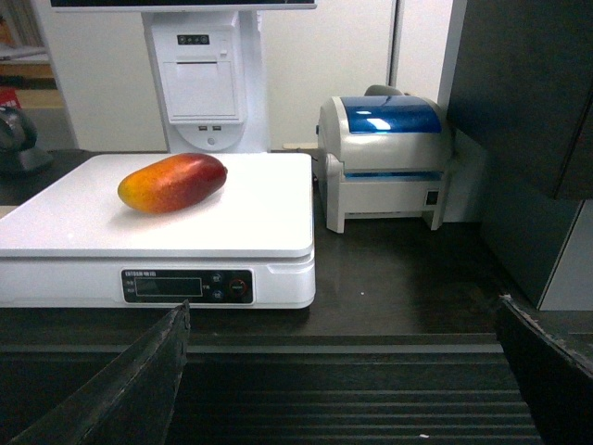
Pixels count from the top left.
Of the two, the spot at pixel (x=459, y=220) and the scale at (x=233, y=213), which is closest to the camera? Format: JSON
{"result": "scale at (x=233, y=213)"}

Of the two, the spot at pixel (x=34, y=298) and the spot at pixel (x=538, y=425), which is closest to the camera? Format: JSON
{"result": "spot at pixel (x=538, y=425)"}

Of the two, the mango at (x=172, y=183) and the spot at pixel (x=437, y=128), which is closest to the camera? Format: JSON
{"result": "mango at (x=172, y=183)"}

